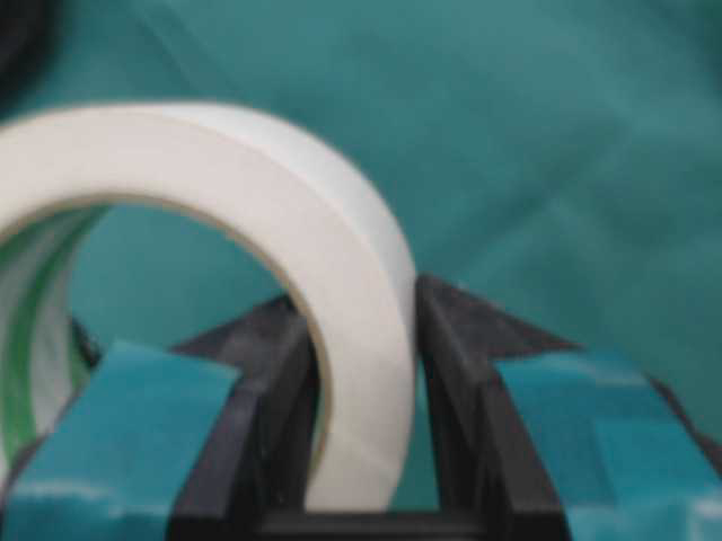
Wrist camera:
### Range to the point at column 58, row 191?
It's roughly 116 mm from the lens.

### Range to the point at column 531, row 239?
It's roughly 345 mm from the lens.

### Range to the point at column 159, row 173?
It's roughly 113 mm from the lens.

### Range to the point at column 436, row 121?
It's roughly 378 mm from the lens.

### Range to the point at column 598, row 149?
It's roughly 342 mm from the lens.

### Range to the point at column 125, row 373?
It's roughly 84 mm from the lens.

### What's the depth of the point at column 710, row 197 in this frame?
The point at column 710, row 197 sits about 315 mm away.

### Please determine how far apart the point at column 531, row 239 and the point at column 58, row 191 are.
Close to 266 mm.

